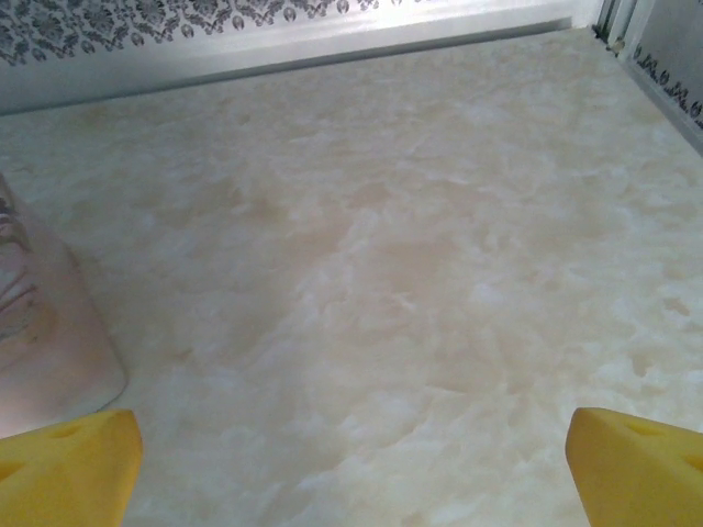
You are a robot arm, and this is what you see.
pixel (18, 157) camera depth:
17.6 in
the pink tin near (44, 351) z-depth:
8.3 in
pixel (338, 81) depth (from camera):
18.1 in
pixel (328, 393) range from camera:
9.8 in
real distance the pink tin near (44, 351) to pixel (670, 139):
17.8 in
